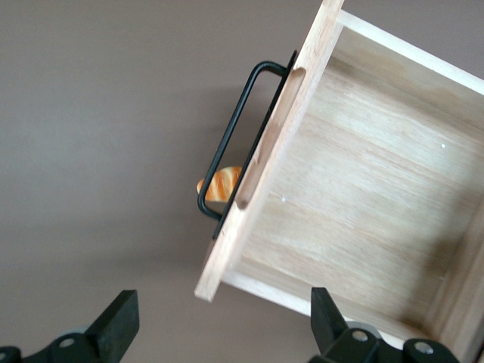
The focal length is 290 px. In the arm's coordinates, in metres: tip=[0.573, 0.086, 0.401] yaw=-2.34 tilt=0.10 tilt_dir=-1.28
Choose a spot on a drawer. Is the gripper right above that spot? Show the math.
Drawer: at (356, 174)
Going straight down, the gripper lands at: (224, 238)
Error right in the image ≈ 0.159 m
Error up in the image ≈ 0.048 m
Image right, in the arm's axes = (cos(yaw), sin(yaw)) = (cos(-2.34), sin(-2.34)) = (-0.696, -0.718)
Image up, in the arm's axes = (-sin(yaw), cos(yaw)) = (0.718, -0.696)
Move = error right × image right + error up × image up = 0.159 × (-0.696, -0.718) + 0.048 × (0.718, -0.696) = (-0.076, -0.148) m
Goal = tip + move = (0.573, 0.086) + (-0.076, -0.148) = (0.497, -0.062) m
Distance to move = √((-0.076)² + (-0.148)²) = 0.166 m
Lined up (within 0.02 m)? 0.166 ≥ 0.02, so no
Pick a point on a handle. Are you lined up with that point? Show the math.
Handle: at (229, 131)
Going straight down, the gripper lands at: (224, 238)
Error right in the image ≈ 0.006 m
Error up in the image ≈ 0.095 m
Image right, in the arm's axes = (cos(yaw), sin(yaw)) = (cos(-2.34), sin(-2.34)) = (-0.696, -0.718)
Image up, in the arm's axes = (-sin(yaw), cos(yaw)) = (0.718, -0.696)
Move = error right × image right + error up × image up = 0.006 × (-0.696, -0.718) + 0.095 × (0.718, -0.696) = (0.064, -0.070) m
Goal = tip + move = (0.573, 0.086) + (0.064, -0.070) = (0.637, 0.016) m
Distance to move = √(0.064² + (-0.070)²) = 0.095 m
Lined up (within 0.02 m)? 0.095 ≥ 0.02, so no
